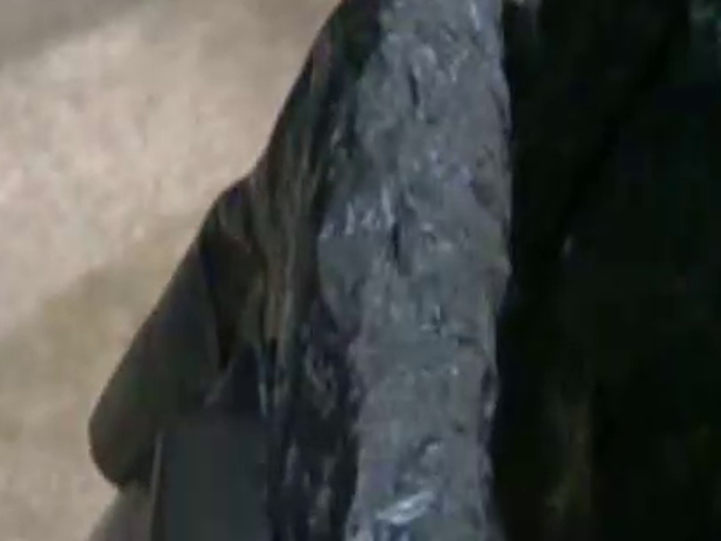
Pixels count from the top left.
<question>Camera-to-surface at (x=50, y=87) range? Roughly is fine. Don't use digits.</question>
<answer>fifty-one centimetres</answer>
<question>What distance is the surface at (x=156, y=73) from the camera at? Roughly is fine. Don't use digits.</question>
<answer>fifty-seven centimetres</answer>
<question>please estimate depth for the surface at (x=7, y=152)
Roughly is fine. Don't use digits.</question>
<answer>forty-seven centimetres</answer>
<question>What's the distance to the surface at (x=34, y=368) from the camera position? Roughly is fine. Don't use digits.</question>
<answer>forty-one centimetres</answer>
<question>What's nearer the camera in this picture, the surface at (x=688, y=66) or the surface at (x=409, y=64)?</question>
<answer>the surface at (x=409, y=64)</answer>
